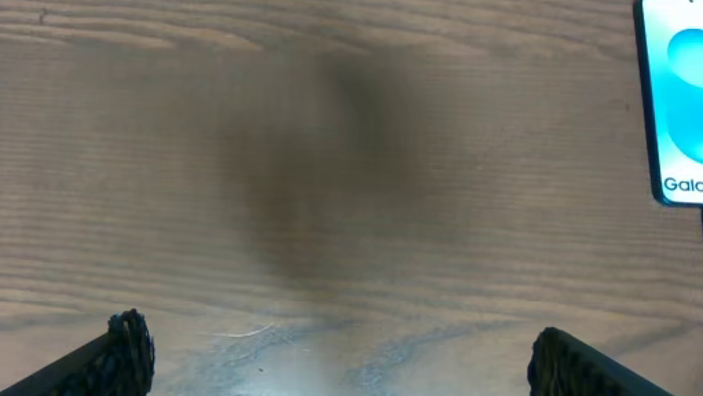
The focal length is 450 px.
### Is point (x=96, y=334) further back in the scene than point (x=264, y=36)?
no

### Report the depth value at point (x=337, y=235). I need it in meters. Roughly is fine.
0.28

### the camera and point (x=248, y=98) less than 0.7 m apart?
yes

